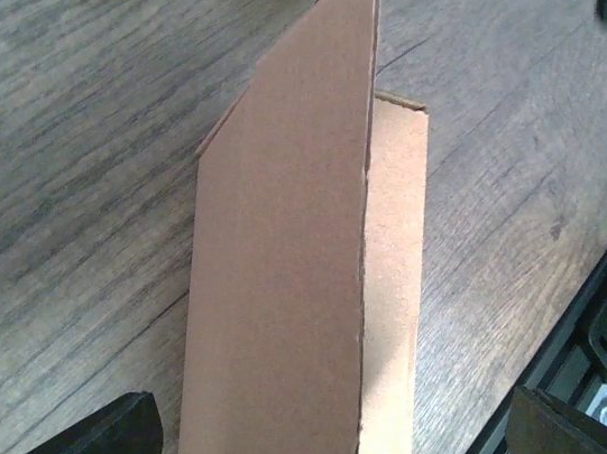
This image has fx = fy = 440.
Query: camera to the paper box seen at (296, 419) distance pls
Result: 0.084m
